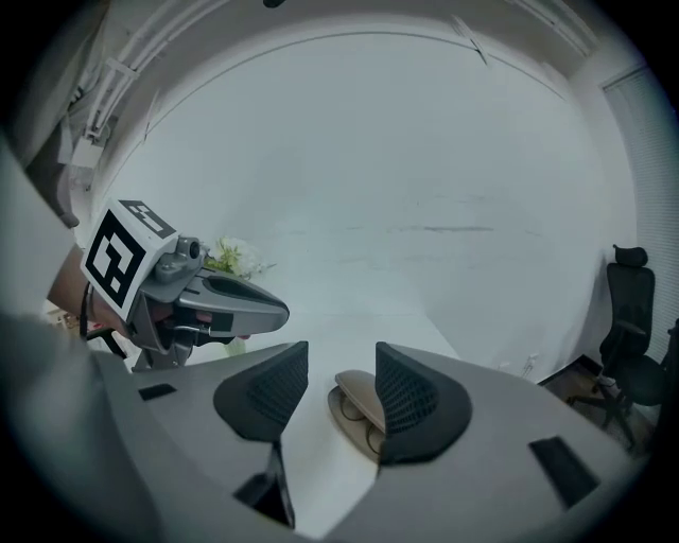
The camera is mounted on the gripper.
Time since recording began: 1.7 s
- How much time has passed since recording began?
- 1.7 seconds
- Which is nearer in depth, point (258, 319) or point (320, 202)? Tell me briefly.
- point (258, 319)
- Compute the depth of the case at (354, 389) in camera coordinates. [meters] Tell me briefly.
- Depth: 0.191 m.
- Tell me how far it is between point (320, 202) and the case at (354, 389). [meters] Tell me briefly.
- Estimated: 0.510 m.
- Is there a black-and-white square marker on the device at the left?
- Yes, there is.
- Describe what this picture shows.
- A wide-angle view past two gripper jaws shows an open brown case on a white table, with a second hand-held gripper and white flowers to the left, a white wall behind and a black chair to the right.
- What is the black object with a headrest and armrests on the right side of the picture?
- It is an office chair.
